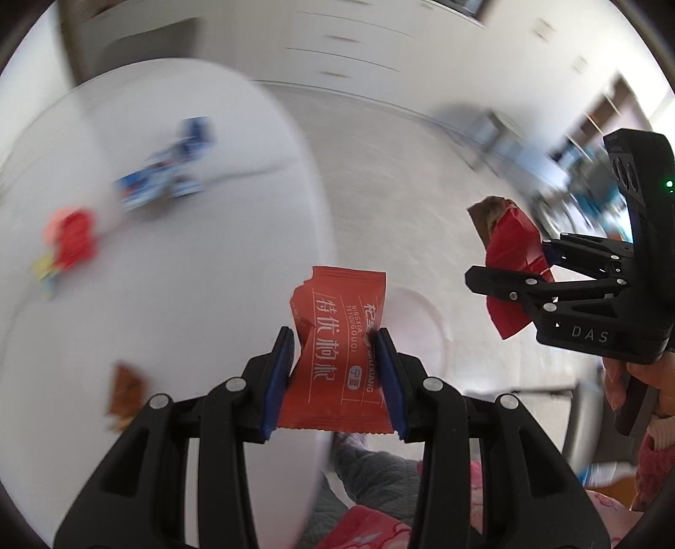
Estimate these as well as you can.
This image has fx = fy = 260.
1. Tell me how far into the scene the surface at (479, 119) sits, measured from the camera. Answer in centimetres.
148.4 centimetres
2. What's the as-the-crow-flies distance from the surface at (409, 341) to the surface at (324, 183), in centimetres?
90.5 centimetres
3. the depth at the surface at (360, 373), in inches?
3.8 inches
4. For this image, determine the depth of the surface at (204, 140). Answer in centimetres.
25.1 centimetres
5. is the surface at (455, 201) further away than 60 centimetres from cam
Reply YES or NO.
YES
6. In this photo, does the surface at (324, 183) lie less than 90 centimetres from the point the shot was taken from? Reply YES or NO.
NO
